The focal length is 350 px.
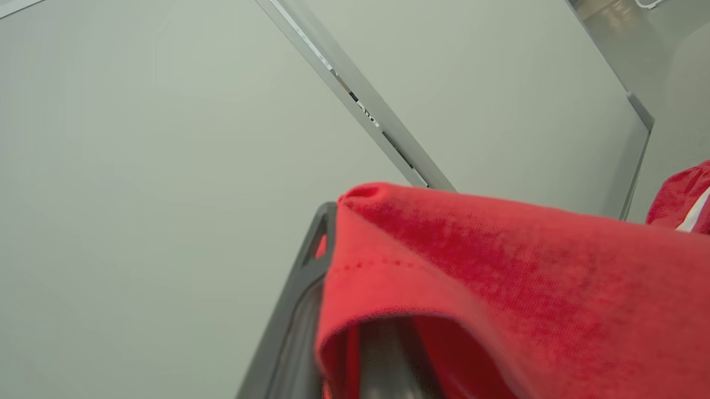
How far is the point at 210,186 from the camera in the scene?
19.58 inches

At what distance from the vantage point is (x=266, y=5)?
626 millimetres

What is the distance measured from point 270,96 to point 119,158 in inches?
9.81

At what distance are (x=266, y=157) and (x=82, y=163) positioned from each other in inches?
9.76

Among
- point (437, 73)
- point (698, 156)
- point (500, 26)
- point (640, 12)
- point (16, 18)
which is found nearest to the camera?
point (16, 18)

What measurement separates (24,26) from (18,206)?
24.2 cm

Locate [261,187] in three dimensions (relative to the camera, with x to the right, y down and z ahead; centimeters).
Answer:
(-14.5, -1.9, 53.7)

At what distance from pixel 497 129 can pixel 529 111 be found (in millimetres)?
140

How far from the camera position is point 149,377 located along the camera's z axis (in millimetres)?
409

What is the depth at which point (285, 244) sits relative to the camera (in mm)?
538

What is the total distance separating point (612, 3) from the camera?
280.2cm

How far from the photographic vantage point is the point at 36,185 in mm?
385

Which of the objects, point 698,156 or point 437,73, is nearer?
point 698,156

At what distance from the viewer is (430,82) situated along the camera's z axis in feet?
2.506

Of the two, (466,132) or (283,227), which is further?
(466,132)

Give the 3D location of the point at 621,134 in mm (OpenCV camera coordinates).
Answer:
(804, -197, 1089)

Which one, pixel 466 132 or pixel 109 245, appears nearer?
pixel 109 245

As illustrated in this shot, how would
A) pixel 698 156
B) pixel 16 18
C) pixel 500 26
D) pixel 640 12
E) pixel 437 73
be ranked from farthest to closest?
1. pixel 640 12
2. pixel 500 26
3. pixel 437 73
4. pixel 698 156
5. pixel 16 18

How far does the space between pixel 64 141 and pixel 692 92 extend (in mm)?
1135

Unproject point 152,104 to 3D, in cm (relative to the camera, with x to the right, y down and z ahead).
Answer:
(-28.8, -13.6, 47.6)

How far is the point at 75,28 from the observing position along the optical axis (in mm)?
440

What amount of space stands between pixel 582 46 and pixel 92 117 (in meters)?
1.284

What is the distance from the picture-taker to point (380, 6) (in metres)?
0.744
